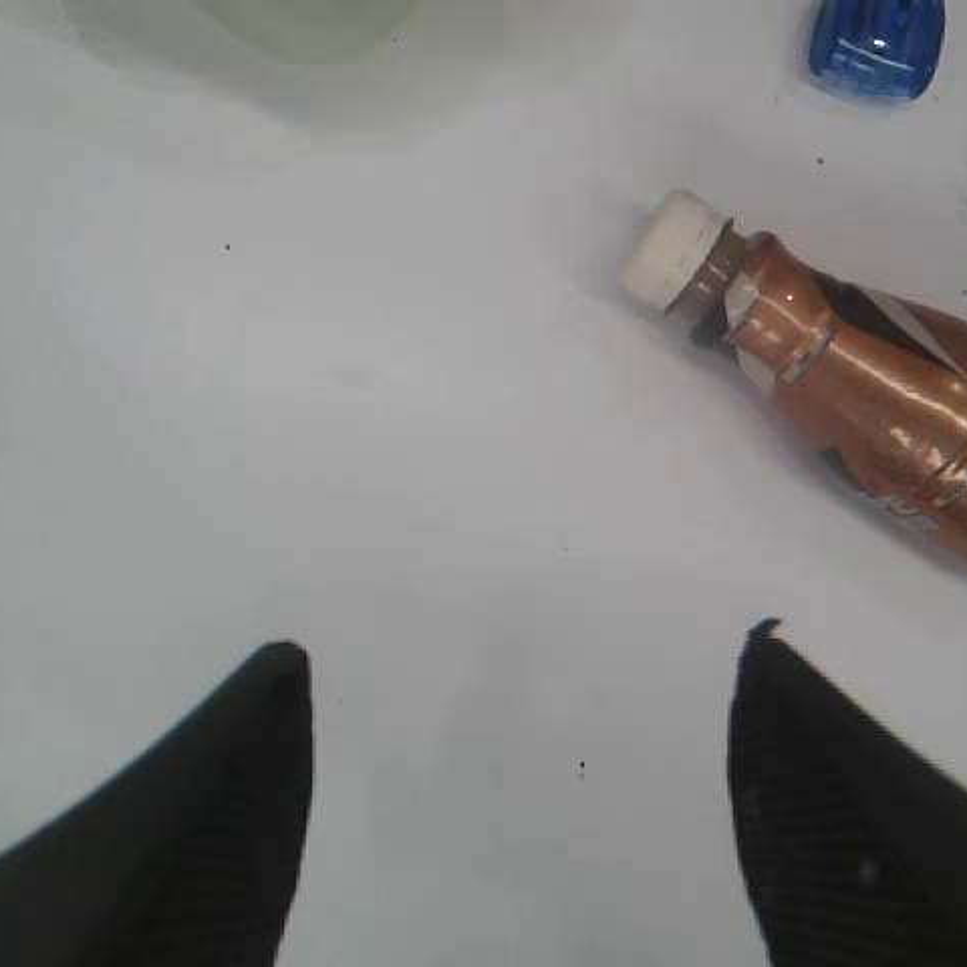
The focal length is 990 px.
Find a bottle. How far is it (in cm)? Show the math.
Position in the image: (939, 424)
Endpoints: (842, 477), (945, 315)
Size in the image = √((945 - 842)² + (477 - 315)²) = 192 px
Real size ≈ 5.2 cm
Distance from the camera = focal length × real size / size in the image = 990 × 5.2 / 192 = 26.8 cm
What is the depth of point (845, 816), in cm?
8.6
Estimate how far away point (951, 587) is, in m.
0.321
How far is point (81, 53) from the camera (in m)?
0.291
